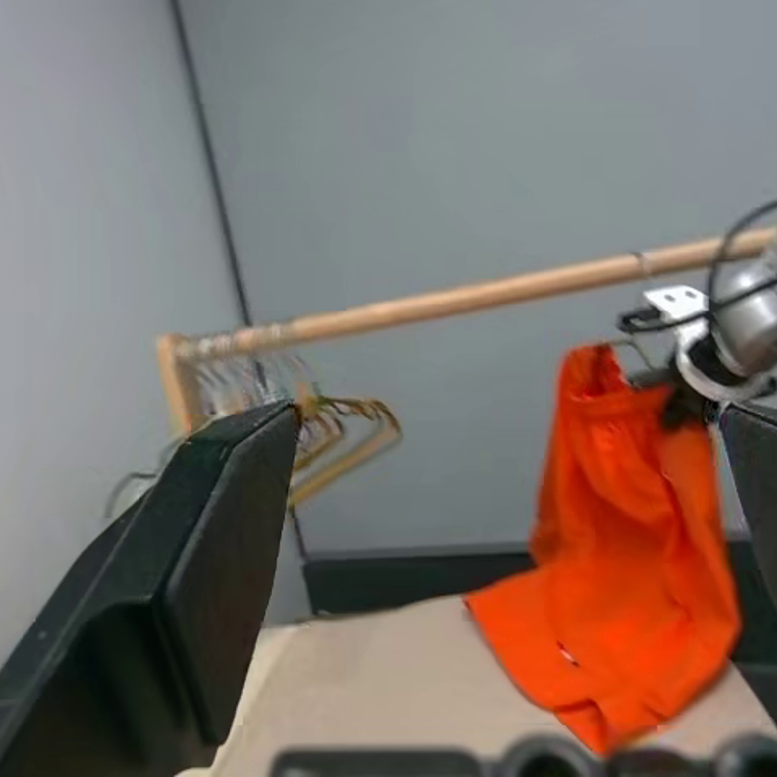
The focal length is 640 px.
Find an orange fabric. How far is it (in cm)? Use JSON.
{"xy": [620, 624], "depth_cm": 52.2}
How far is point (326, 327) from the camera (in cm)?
66.5
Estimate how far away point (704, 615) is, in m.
0.496
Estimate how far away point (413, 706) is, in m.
0.498
